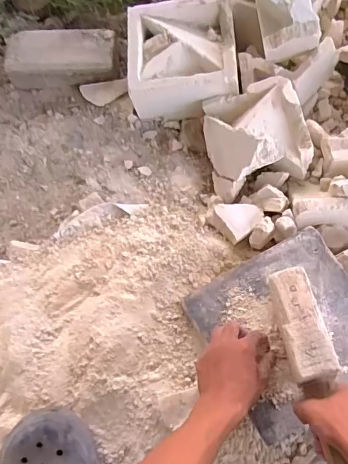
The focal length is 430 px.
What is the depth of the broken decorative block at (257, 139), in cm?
76.1
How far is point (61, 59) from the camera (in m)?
0.828
